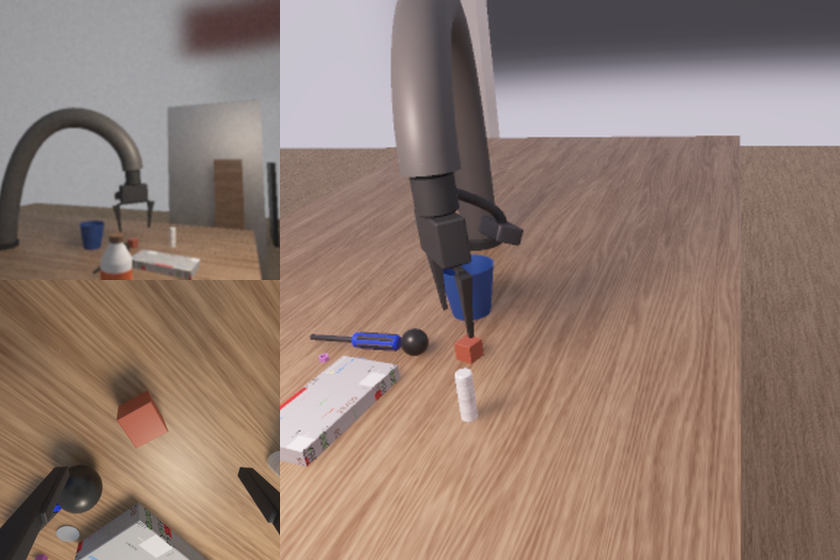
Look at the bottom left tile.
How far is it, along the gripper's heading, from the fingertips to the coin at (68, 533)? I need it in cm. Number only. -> 5.6
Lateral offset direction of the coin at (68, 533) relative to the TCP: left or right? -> left
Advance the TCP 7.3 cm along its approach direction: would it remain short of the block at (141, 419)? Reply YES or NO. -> NO
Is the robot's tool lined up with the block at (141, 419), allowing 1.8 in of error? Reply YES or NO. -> YES
